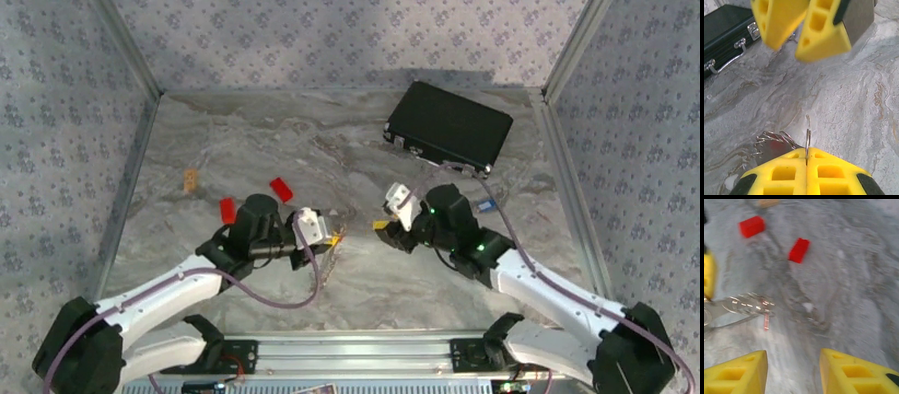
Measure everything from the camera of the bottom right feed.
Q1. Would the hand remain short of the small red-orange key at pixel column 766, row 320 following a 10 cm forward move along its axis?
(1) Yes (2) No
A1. (1)

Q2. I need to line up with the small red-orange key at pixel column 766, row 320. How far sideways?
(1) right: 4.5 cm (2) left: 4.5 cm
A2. (2)

